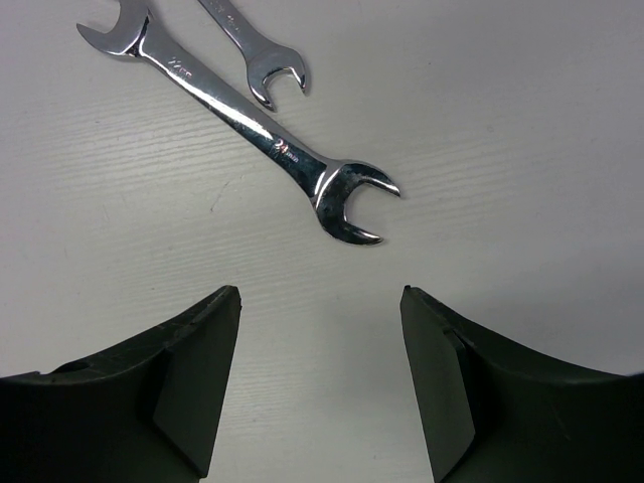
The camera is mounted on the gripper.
**What's the depth of the spot at (x=476, y=218) in this frame in cm?**
22.2

**Under 10 cm from the camera, the spot at (x=454, y=272)? Yes or no?**
no

**distance camera the spot at (x=600, y=36)
Measure in cm.**
20.9

**Would you say the spot at (x=213, y=220) sits under 12 cm away from the camera? Yes or no?**
no

